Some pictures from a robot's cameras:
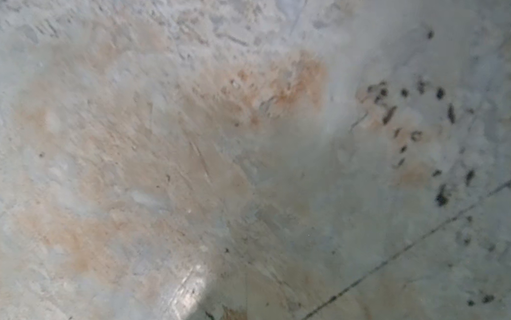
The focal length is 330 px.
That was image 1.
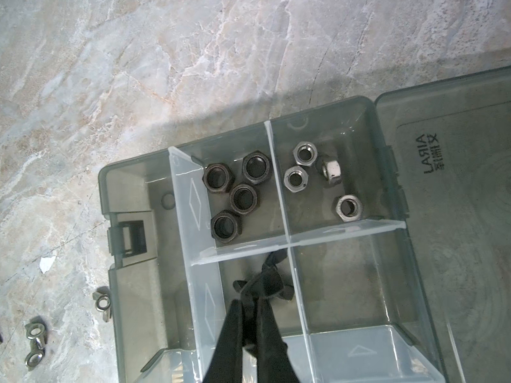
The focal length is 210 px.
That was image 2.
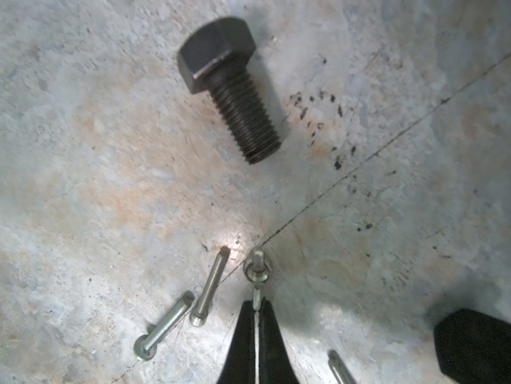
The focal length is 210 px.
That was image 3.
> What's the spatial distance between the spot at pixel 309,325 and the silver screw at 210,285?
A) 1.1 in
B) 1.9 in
B) 1.9 in
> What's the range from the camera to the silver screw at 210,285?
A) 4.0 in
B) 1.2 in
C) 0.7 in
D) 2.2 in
A) 4.0 in
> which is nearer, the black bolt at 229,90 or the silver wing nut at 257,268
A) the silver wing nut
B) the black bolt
B) the black bolt
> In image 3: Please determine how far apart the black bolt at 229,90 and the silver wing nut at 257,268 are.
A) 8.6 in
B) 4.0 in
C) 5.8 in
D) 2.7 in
D) 2.7 in
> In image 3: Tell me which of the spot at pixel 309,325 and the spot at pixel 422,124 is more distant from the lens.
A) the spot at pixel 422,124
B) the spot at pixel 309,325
B) the spot at pixel 309,325
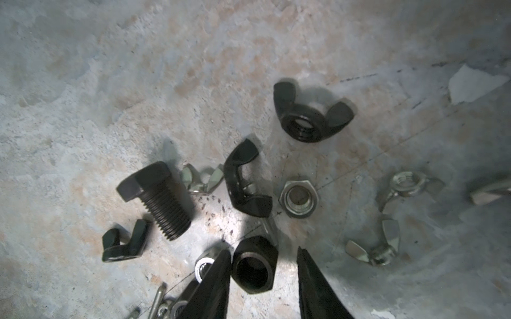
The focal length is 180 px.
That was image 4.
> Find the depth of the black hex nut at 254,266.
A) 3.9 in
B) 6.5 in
A) 3.9 in
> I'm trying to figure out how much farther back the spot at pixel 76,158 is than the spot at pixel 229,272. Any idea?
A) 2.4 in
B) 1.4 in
B) 1.4 in
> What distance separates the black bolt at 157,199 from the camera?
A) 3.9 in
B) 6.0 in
A) 3.9 in
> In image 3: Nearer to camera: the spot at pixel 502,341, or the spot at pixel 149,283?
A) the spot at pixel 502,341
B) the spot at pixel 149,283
A) the spot at pixel 502,341
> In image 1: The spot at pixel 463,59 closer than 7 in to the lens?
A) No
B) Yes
B) Yes
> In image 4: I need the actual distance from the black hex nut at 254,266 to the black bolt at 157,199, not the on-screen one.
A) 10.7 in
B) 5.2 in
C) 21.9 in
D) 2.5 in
D) 2.5 in
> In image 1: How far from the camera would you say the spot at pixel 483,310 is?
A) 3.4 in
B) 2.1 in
A) 3.4 in
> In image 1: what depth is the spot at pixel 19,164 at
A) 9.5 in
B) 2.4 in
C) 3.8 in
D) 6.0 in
C) 3.8 in
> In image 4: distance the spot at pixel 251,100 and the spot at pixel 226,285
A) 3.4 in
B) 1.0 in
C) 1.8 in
A) 3.4 in
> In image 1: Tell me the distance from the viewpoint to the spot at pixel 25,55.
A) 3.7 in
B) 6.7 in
A) 3.7 in
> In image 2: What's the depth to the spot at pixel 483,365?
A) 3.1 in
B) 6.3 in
B) 6.3 in
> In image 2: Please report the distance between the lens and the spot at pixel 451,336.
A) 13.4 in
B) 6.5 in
B) 6.5 in
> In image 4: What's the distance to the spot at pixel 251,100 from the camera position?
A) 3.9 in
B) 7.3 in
A) 3.9 in
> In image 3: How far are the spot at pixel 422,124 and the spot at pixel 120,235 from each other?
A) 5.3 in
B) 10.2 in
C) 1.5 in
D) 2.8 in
A) 5.3 in
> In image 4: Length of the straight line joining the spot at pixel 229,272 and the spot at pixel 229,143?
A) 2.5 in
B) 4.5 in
A) 2.5 in
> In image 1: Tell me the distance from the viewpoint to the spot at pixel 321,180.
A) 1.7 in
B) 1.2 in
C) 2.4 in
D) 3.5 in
D) 3.5 in
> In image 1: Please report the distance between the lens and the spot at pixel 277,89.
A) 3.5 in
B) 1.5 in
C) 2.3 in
A) 3.5 in
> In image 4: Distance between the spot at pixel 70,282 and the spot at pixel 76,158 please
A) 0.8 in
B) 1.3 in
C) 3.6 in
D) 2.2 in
C) 3.6 in
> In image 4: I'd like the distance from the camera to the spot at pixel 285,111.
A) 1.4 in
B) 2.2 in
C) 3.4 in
C) 3.4 in
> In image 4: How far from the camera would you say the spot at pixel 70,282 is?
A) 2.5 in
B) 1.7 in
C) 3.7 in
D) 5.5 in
D) 5.5 in
